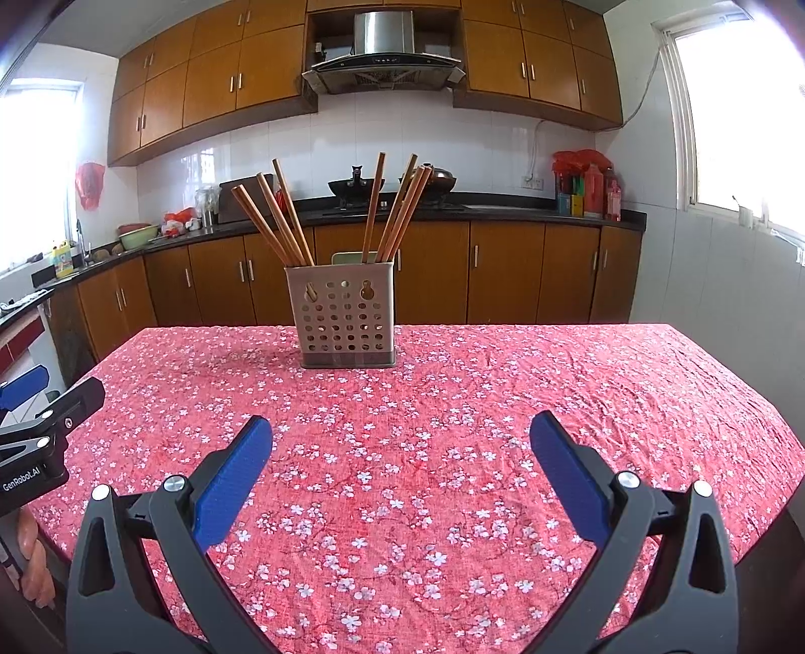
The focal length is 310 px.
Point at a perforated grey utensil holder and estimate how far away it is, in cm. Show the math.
Location: (342, 305)
Edge pixels: (294, 317), (393, 315)
Span in pixels = √((393 - 294)² + (317 - 315)²) = 99 px
Real span ≈ 13.0 cm
Distance = focal length × real span / span in pixels = 310 × 13.0 / 99 = 40.7 cm
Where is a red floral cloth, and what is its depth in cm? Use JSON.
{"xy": [403, 518], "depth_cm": 20.8}
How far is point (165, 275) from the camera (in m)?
1.443
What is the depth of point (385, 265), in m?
0.358
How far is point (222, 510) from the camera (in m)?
0.068
